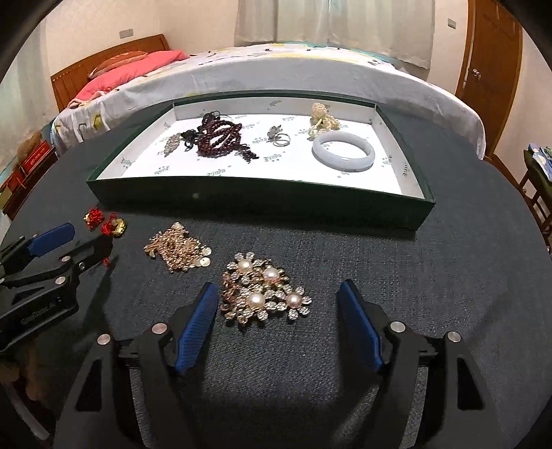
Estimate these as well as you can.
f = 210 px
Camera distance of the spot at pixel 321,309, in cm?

11.7 centimetres

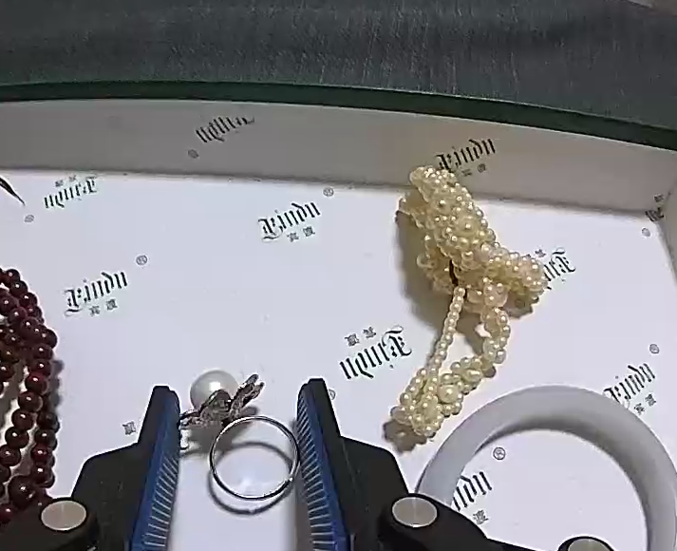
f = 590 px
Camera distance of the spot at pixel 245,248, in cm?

16.4 centimetres

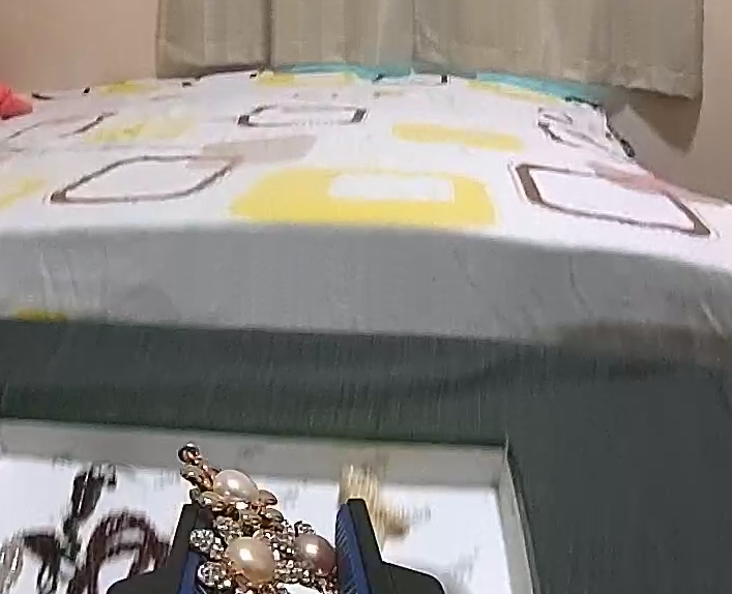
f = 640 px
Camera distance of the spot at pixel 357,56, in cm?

180.7 centimetres

